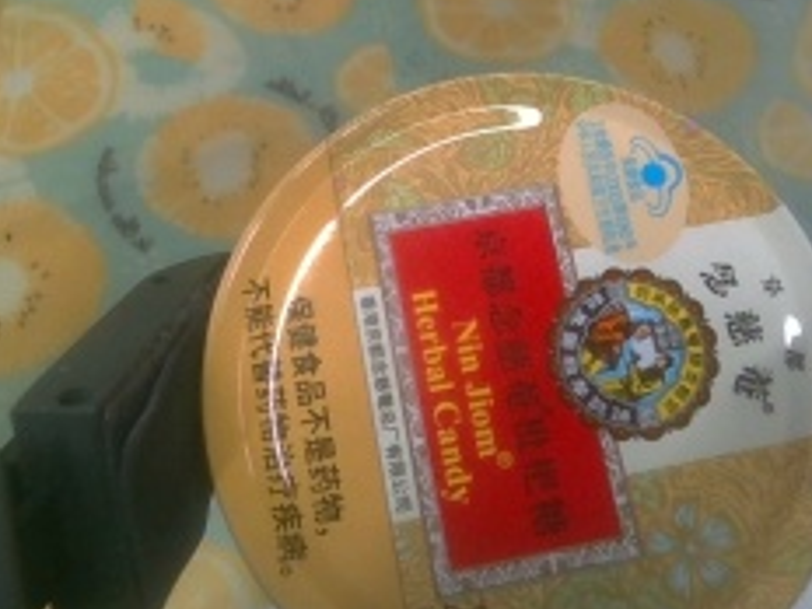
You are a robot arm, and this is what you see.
What's the range from the camera to the round logo seen at (635, 337)? No need to be exact.
72 millimeters.
How broad is the round logo seen at (635, 337)? No need to be exact.
15 millimeters.
Estimate the camera's range to the glossy tin lid seen at (526, 369). No need to be exact.
71 millimeters.
